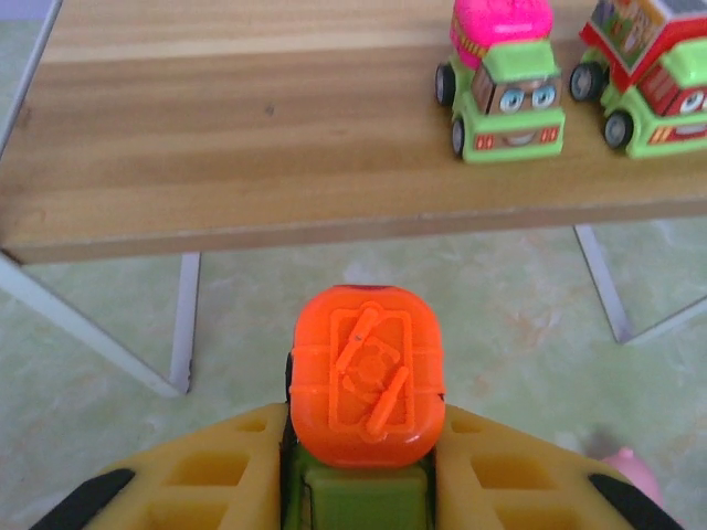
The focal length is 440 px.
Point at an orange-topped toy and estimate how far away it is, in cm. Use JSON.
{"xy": [367, 391], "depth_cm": 6.8}
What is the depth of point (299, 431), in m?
0.068
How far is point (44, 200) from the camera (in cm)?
12.8
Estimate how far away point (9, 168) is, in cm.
13.3
